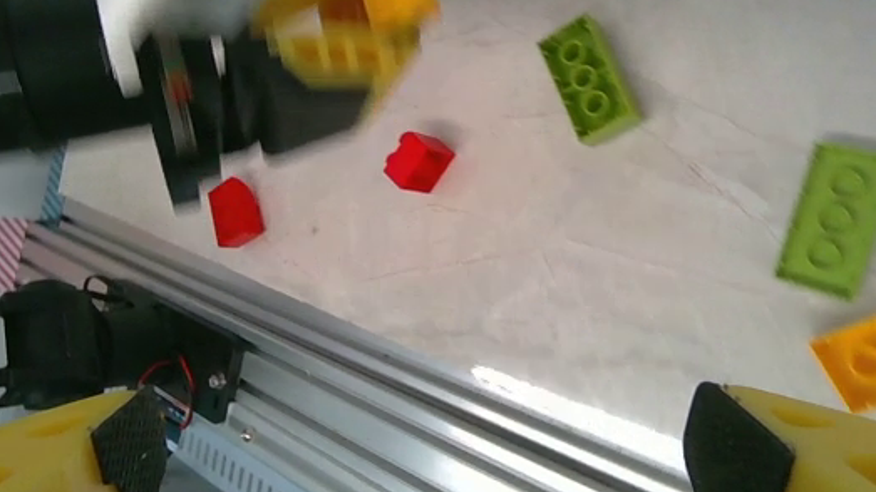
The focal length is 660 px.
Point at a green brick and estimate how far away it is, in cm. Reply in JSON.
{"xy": [850, 181], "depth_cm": 28.2}
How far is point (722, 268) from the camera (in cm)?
31.6
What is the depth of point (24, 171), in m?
0.755
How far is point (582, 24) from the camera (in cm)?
35.3
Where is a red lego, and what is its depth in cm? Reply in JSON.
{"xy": [422, 156], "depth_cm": 39.4}
